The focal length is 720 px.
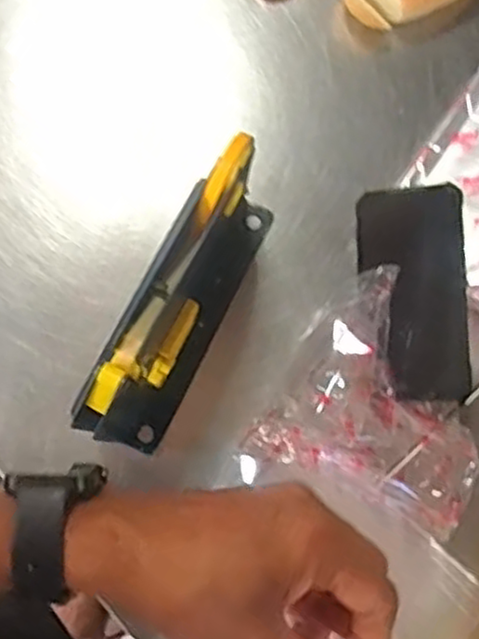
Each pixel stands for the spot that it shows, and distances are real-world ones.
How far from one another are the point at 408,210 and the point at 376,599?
0.304 meters

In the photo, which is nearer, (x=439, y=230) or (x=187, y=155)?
(x=439, y=230)

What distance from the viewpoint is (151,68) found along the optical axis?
1.987 feet

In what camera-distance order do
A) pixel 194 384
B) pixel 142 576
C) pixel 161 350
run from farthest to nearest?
pixel 194 384 → pixel 161 350 → pixel 142 576

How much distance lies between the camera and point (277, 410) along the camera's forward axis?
0.511 metres

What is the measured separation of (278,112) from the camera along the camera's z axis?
1.977ft

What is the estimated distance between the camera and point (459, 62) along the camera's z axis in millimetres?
618

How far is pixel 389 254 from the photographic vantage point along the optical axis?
1.771ft

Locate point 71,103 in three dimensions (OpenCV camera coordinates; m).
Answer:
(-0.140, -0.180, 0.593)

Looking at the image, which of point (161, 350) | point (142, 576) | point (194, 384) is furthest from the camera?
point (194, 384)

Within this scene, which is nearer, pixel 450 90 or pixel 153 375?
pixel 153 375

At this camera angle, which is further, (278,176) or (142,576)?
(278,176)

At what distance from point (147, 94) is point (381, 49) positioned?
205mm

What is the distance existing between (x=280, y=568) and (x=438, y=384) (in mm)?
270

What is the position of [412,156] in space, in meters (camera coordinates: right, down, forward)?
(0.142, -0.134, 0.596)

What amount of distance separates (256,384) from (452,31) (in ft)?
1.145

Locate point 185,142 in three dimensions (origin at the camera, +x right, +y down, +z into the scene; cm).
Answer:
(-4.5, -14.7, 59.6)

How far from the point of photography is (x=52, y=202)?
1.899ft

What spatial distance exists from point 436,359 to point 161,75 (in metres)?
0.323

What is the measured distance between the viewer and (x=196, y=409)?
555 mm

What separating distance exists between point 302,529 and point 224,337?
0.888 ft

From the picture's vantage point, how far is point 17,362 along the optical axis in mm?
559

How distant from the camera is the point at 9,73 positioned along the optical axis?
23.35 inches
